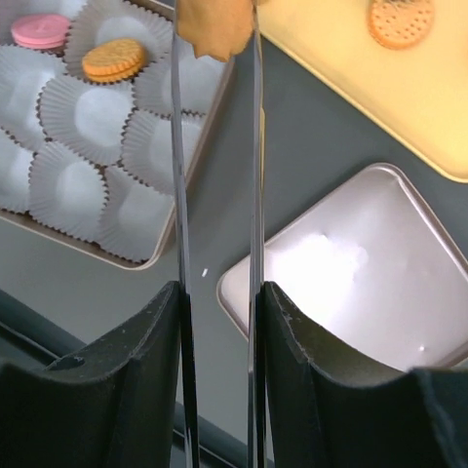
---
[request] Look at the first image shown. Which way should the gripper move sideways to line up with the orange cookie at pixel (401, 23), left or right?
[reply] right
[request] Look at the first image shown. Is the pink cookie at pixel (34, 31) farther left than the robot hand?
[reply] yes
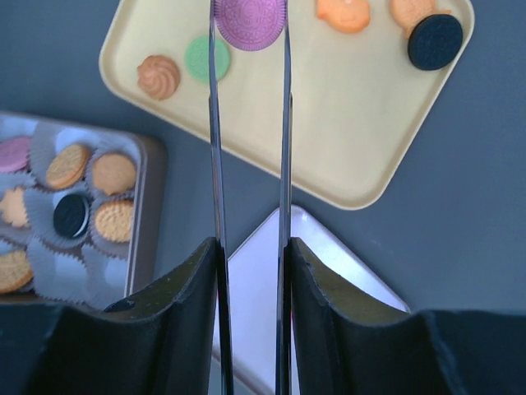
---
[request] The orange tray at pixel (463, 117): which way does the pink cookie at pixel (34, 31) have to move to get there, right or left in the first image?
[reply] right
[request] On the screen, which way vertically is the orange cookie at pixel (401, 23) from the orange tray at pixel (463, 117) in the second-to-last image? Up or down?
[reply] up
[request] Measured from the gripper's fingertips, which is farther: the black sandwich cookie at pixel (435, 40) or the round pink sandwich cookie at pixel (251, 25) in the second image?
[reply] the black sandwich cookie
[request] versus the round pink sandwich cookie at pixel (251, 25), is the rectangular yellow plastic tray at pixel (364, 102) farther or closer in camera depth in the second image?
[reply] farther
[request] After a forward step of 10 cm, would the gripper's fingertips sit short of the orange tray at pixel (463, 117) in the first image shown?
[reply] yes
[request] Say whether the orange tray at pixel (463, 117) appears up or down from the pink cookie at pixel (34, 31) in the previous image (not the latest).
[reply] down
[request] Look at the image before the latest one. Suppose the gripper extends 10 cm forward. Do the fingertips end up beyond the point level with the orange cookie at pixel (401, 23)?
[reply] no
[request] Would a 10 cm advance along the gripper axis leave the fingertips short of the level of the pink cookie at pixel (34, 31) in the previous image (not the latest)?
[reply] yes
